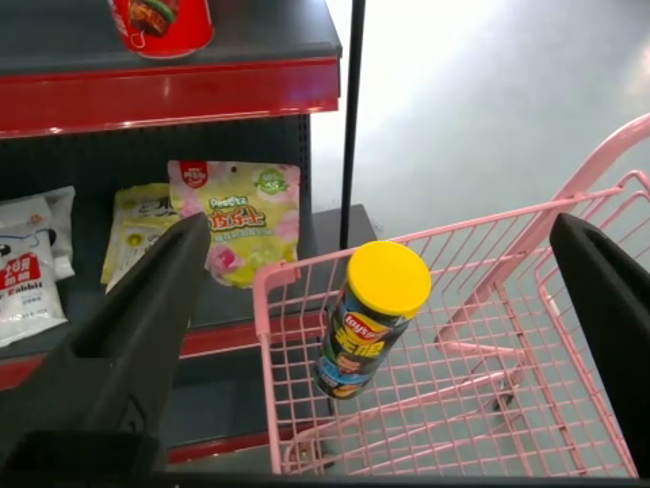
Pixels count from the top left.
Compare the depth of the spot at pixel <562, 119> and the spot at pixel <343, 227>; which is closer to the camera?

the spot at pixel <343, 227>

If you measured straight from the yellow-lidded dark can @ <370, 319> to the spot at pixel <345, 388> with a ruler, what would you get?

157 millimetres

